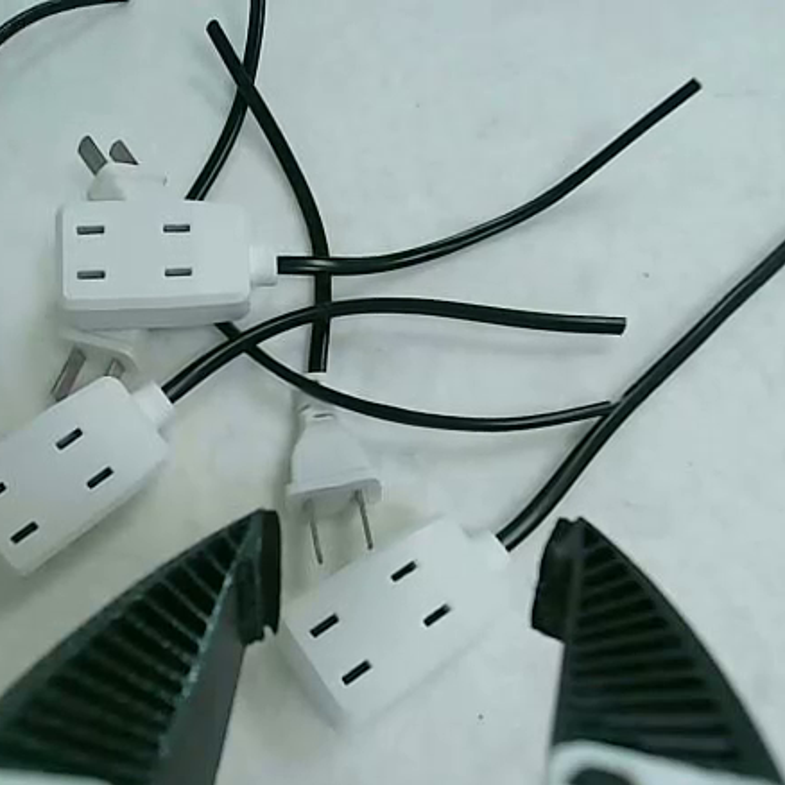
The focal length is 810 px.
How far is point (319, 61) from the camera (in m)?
0.269
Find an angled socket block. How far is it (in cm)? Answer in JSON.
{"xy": [395, 619], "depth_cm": 17.9}
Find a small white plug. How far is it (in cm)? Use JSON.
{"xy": [330, 468], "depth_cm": 20.4}
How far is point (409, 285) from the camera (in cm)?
23.5
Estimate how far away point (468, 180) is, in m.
0.248
